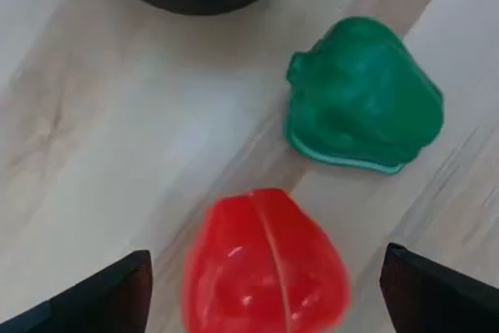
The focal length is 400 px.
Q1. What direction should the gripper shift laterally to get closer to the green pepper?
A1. right

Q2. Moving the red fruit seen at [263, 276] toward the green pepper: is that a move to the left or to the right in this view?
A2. right

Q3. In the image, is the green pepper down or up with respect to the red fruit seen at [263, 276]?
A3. up

